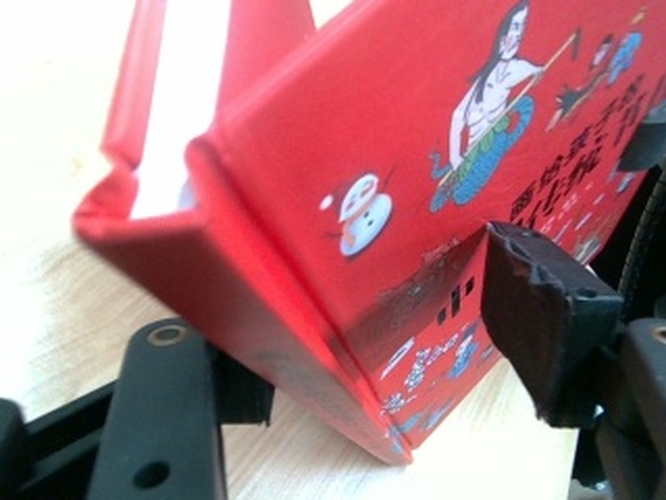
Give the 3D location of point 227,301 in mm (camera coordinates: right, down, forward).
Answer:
(-14, 7, 60)

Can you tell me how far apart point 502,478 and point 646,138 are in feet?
0.747

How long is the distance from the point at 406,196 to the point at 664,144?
13.1 centimetres

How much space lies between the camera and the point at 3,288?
0.597 ft

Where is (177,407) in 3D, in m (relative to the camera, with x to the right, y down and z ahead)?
(-0.021, 0.021, 0.062)

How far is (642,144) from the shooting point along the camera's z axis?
5.95 inches

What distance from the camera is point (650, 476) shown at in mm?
64

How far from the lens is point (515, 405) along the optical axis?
326 mm

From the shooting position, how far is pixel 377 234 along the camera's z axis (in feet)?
0.254

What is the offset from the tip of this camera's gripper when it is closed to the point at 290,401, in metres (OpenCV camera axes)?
(-0.034, 0.074, 0.116)

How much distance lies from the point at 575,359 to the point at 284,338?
0.162 feet

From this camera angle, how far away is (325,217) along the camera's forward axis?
66 millimetres

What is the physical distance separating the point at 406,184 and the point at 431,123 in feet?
0.034

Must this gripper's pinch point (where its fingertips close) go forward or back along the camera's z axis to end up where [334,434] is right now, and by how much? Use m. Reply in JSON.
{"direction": "forward", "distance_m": 0.122}

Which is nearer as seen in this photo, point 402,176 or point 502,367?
point 402,176

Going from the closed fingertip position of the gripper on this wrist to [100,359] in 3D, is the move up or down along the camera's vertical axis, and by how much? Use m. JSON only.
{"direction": "down", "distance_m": 0.043}

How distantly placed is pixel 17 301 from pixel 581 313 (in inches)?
7.88

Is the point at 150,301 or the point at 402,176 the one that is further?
the point at 150,301

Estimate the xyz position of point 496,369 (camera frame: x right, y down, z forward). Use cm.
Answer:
(12.2, 8.9, 33.4)

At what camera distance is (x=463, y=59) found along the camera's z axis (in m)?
0.066

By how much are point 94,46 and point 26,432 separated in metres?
0.272

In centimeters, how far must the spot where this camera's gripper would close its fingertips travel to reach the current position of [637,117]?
10.4

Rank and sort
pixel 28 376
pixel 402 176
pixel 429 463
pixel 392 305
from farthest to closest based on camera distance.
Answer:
pixel 429 463, pixel 28 376, pixel 392 305, pixel 402 176

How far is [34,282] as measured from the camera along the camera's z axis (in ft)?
0.621

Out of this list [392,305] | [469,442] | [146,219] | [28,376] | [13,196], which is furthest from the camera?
[469,442]

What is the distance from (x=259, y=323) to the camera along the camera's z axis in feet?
0.217

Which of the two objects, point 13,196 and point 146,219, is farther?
point 13,196
